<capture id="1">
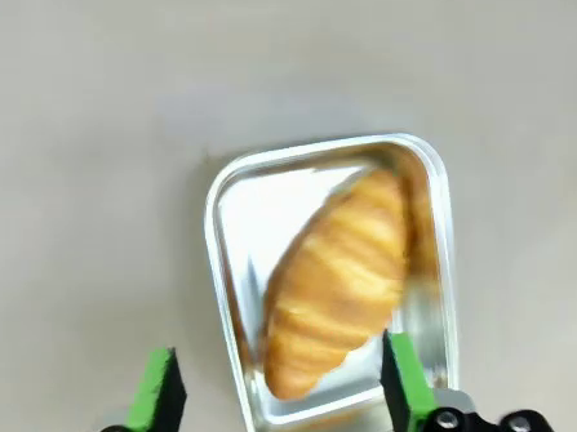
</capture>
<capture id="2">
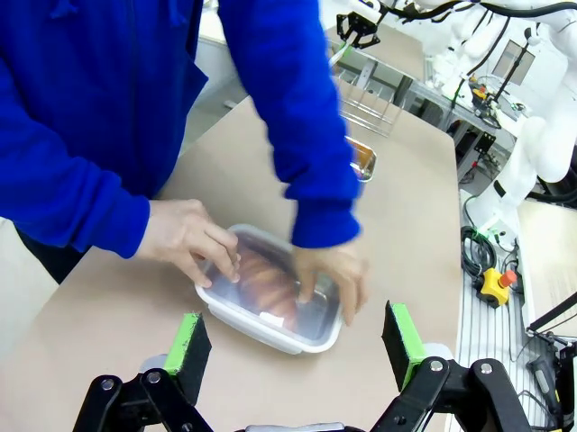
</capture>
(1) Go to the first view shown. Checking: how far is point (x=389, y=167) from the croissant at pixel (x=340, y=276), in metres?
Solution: 0.078m
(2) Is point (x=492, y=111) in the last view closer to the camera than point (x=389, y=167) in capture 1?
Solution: nope
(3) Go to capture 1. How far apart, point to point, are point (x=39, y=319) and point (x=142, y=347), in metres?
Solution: 0.067m
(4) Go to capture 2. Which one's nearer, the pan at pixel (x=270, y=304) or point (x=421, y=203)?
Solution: the pan at pixel (x=270, y=304)
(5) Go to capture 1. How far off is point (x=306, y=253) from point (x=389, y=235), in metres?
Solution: 0.048m
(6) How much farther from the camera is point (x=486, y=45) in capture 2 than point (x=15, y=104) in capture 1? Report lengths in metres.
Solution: 1.131m
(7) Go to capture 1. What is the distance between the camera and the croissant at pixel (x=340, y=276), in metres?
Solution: 0.251m
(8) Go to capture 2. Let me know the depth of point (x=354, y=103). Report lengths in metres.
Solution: 0.925m
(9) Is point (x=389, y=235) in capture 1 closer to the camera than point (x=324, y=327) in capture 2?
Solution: yep
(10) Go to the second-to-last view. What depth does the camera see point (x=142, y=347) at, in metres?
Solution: 0.270m
